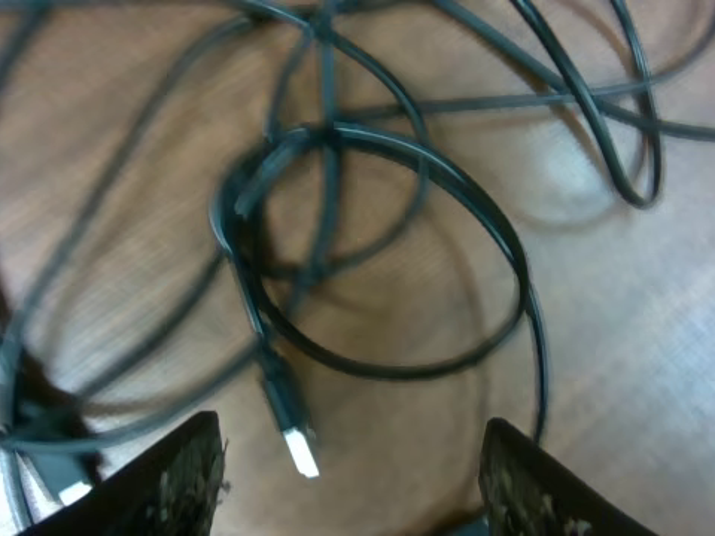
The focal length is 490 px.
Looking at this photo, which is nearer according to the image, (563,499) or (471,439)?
(563,499)

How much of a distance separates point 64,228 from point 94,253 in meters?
0.01

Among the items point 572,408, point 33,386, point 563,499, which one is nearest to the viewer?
point 563,499

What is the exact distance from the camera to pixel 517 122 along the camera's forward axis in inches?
6.20

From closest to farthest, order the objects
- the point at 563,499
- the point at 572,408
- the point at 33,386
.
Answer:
the point at 563,499, the point at 33,386, the point at 572,408

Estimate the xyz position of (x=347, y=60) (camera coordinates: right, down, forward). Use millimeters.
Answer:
(-3, -65, 150)

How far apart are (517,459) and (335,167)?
3.88 inches

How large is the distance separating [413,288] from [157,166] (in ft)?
0.27

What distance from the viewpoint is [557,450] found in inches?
5.99

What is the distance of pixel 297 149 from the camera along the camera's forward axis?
0.14 m

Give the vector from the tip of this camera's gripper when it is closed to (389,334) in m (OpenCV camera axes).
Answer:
(0.010, -0.014, 0.051)

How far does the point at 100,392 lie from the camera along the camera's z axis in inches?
5.19

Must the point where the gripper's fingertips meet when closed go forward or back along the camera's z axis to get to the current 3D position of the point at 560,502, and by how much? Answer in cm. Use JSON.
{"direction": "back", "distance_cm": 3.3}

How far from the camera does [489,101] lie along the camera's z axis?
0.513 feet

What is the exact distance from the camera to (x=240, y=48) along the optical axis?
0.14m

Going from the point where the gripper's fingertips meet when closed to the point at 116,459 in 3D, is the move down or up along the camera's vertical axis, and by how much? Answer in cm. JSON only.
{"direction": "down", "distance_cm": 1.9}

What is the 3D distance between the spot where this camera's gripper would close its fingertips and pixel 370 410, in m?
0.05

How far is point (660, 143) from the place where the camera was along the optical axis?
16.6 centimetres

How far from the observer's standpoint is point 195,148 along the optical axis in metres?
0.14

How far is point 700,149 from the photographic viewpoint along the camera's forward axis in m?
0.17

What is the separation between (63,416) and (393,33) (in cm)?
14.8

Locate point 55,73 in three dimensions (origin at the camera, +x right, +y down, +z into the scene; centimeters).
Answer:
(-8.5, -5.5, 13.6)

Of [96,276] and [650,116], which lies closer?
[96,276]

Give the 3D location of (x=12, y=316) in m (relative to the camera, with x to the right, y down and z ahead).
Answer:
(-0.093, 0.013, 0.130)

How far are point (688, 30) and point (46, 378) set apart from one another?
0.24 m

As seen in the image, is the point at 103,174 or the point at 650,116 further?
the point at 650,116

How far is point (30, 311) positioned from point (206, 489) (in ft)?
0.27
